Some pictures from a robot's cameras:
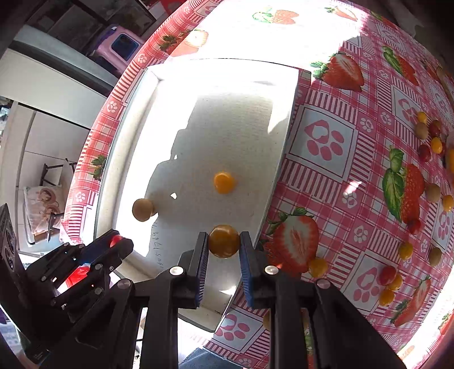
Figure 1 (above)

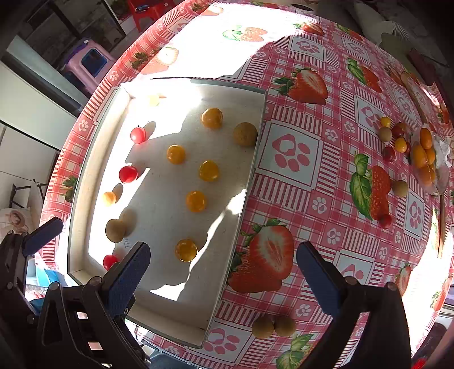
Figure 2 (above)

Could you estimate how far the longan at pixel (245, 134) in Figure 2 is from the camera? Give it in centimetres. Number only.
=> 17.4
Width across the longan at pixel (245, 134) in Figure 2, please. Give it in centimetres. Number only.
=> 2.6
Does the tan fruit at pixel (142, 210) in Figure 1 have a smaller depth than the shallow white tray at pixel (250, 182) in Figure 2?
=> No.
